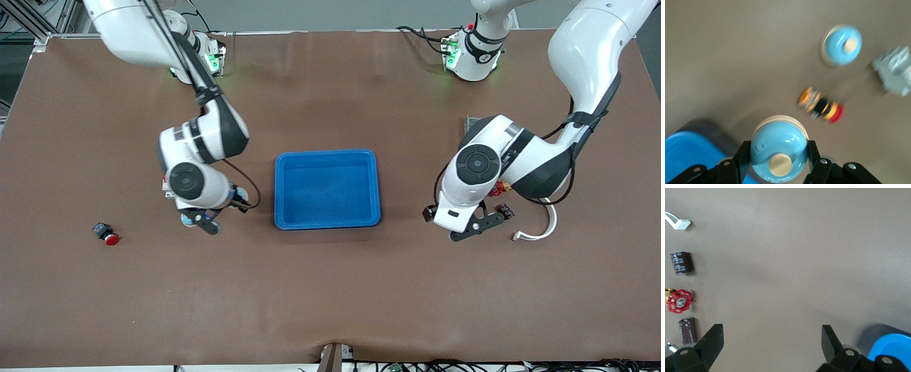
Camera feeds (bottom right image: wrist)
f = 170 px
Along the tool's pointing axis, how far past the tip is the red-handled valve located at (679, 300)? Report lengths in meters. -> About 0.180m
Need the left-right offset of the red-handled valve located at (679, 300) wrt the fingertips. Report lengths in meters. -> Left: 0.207m
